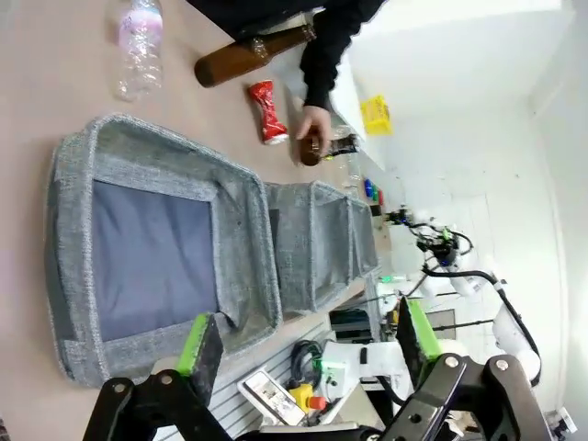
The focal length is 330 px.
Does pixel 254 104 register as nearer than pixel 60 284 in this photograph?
No

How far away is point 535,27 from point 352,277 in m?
2.429

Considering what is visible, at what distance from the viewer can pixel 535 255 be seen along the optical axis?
2865mm

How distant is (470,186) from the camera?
320.9 cm

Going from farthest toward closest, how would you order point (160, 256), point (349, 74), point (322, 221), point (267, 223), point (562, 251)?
point (562, 251)
point (349, 74)
point (322, 221)
point (267, 223)
point (160, 256)

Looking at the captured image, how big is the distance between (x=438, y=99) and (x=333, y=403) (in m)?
3.020

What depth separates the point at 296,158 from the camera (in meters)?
0.805

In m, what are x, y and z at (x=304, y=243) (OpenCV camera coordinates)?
(0.015, 0.027, 0.515)

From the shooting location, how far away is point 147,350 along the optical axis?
12.18 inches

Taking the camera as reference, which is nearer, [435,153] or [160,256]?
[160,256]

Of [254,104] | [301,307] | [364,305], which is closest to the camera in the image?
[301,307]

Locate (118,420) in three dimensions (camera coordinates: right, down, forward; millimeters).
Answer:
(-52, 57, 76)

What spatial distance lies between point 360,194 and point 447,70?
1.412 m

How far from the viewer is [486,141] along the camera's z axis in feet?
10.228

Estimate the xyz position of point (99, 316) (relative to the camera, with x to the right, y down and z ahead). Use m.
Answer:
(-0.185, 0.086, 0.271)

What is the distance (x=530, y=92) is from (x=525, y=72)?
0.480m

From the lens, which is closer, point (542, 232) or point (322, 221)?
point (322, 221)

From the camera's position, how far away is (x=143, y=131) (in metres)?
0.263

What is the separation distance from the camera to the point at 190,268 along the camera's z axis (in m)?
0.403

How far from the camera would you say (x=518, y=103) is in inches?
114.57

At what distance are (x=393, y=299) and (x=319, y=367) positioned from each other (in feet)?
4.286

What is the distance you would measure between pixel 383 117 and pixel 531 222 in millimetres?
2055

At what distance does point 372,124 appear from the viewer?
8.027 feet
